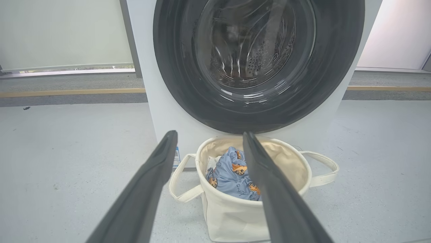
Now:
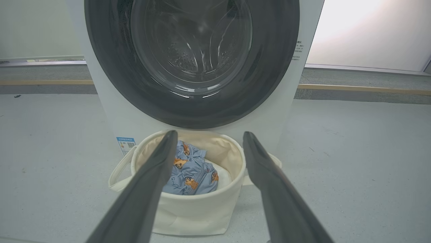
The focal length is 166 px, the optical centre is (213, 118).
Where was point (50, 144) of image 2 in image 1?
[76, 157]
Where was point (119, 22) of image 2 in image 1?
[185, 30]
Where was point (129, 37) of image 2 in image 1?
[190, 45]
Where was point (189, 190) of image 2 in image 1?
[256, 196]
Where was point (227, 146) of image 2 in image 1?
[277, 150]
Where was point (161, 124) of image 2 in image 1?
[210, 132]
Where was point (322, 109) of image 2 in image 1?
[337, 109]
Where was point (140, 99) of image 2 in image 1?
[197, 106]
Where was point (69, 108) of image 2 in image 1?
[86, 118]
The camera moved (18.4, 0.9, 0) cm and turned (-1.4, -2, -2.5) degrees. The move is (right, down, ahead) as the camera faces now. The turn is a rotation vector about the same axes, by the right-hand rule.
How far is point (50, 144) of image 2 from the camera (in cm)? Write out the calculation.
In image 1: (76, 157)
Lens distortion: too large to triangulate
Depth by eye ~ 80.4 cm
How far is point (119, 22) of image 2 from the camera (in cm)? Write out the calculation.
In image 1: (185, 30)
Lens distortion: small
Corrected for the turn = (185, 30) rotated by (1.4, 2, 2.5) degrees = (195, 24)
Shift in x = 195 - 119 = 76 px
Pixels from centre = 195 - 213 = -18 px
Depth = (focal length * move right - pixels from centre * move ahead) / shift = (166 * 18.4 - (-18) * 0) / 76 = (3054.4 - 0) / 76 = 3054.4 / 76 = 40.2 cm
